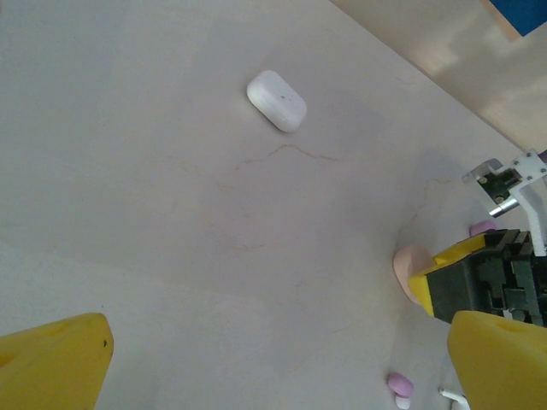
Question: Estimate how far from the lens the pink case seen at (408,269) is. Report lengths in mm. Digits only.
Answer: 325

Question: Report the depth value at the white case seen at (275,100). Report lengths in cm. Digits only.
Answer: 29.8

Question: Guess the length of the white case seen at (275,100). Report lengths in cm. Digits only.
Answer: 5.9

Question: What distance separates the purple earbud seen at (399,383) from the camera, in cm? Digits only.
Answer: 26.8

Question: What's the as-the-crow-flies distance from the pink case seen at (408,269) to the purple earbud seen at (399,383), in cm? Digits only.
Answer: 10.3

